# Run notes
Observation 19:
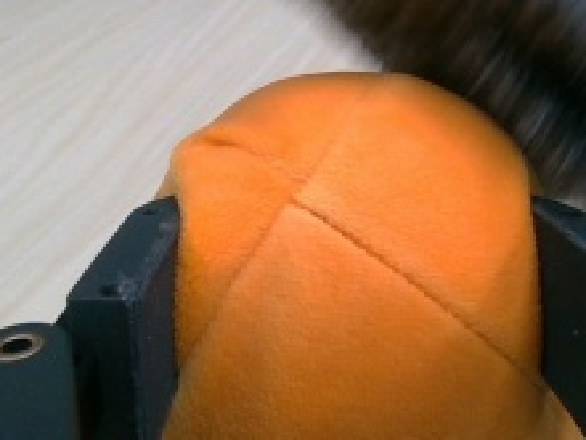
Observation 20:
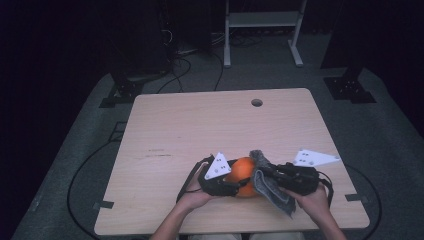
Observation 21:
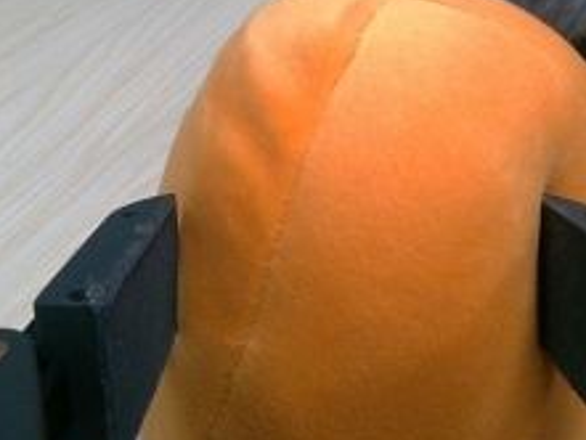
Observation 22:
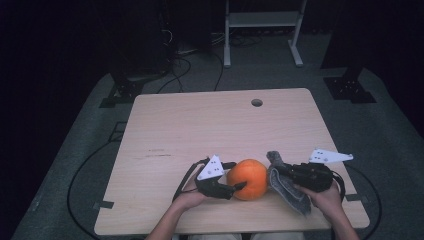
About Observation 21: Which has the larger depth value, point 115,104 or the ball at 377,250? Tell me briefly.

It's point 115,104.

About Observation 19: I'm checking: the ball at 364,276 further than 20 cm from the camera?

no

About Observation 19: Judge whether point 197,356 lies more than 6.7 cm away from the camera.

yes

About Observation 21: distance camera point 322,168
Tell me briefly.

8.2 cm.

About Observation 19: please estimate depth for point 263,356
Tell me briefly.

Approximately 8.4 cm.

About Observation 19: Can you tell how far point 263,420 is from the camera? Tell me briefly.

Roughly 8.4 cm.

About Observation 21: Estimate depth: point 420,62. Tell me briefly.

Depth: 8.5 cm.

